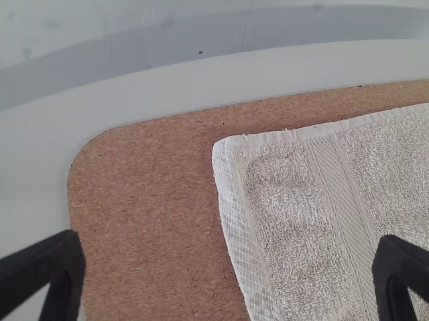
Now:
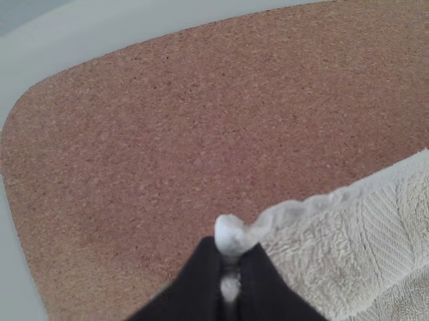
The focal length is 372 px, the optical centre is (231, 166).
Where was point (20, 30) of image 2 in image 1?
[94, 85]
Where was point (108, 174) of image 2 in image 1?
[169, 207]
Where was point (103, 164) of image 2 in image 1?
[165, 199]
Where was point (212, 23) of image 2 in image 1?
[258, 101]
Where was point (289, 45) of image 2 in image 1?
[317, 120]
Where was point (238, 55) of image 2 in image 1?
[278, 126]
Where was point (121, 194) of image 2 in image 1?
[179, 224]
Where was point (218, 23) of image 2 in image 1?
[262, 100]
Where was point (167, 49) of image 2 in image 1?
[223, 117]
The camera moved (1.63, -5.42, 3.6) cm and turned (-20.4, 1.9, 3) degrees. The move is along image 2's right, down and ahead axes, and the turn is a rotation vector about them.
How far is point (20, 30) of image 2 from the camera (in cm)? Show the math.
In image 1: (94, 85)
Lens distortion: too large to triangulate
Depth by eye ≈ 17.7 cm
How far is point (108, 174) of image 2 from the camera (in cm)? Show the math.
In image 1: (169, 207)
Lens distortion: too large to triangulate
Depth by eye ≈ 17.4 cm
